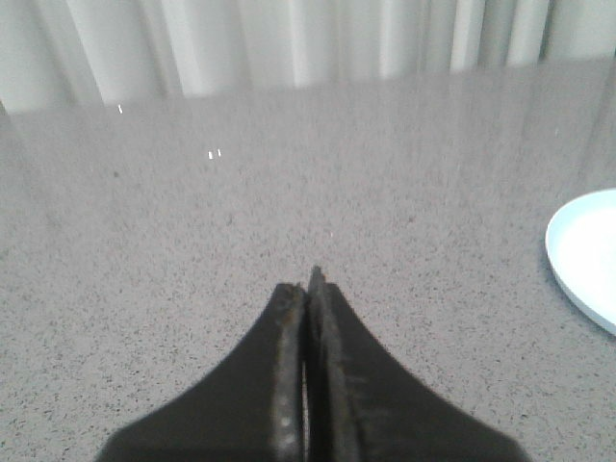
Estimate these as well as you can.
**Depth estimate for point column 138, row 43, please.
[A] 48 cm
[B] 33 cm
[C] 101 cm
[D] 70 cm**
D

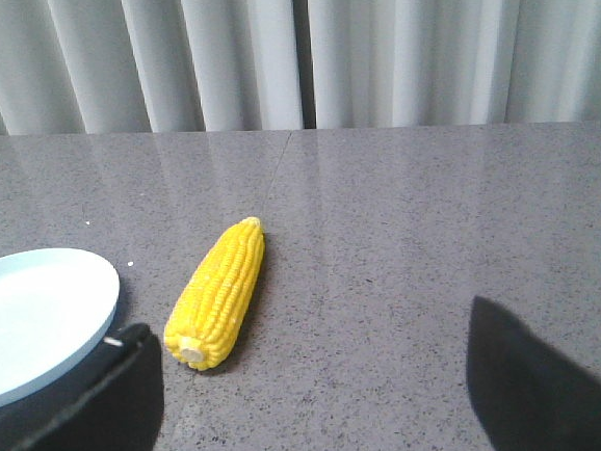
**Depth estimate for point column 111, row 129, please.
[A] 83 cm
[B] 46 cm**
A

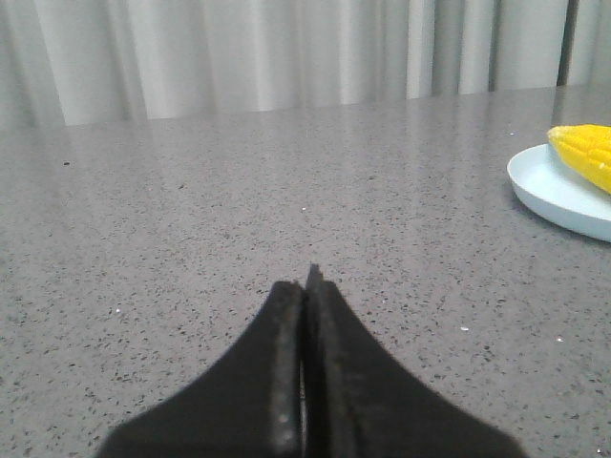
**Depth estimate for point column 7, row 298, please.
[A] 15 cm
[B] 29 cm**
B

